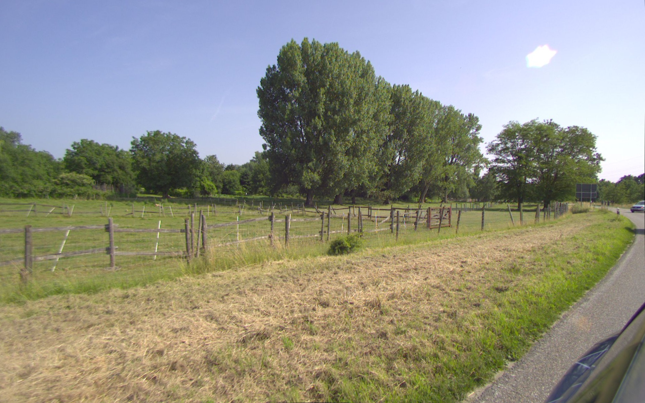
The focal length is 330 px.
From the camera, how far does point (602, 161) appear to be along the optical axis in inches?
2664

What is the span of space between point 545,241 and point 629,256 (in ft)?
8.07

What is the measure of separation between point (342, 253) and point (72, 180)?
74173mm

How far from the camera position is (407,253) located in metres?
10.2

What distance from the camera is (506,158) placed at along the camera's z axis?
246 feet

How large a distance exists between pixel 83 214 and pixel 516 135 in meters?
74.9

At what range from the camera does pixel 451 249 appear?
36.2 ft

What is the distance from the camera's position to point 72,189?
6137 cm

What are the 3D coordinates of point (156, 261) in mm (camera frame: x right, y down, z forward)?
(-5157, 1962, 10608)

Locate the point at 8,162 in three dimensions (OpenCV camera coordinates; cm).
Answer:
(-7072, -774, 7617)

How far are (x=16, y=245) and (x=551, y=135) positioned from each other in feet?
255

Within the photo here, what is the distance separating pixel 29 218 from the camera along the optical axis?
105 ft

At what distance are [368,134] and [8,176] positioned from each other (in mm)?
81187

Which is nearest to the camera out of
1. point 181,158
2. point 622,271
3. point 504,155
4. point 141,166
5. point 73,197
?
point 622,271

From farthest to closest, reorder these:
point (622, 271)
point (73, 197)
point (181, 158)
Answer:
point (181, 158) > point (73, 197) > point (622, 271)

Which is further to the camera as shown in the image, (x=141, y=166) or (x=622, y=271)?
(x=141, y=166)

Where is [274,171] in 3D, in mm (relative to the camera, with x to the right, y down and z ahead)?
(-8688, -4918, 66137)

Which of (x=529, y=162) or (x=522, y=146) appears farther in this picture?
(x=522, y=146)

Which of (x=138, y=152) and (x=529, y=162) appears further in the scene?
(x=138, y=152)

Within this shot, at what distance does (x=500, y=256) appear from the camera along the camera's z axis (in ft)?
28.4

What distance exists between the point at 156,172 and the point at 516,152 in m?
75.6

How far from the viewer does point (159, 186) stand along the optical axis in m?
75.2

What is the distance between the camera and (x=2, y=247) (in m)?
15.1
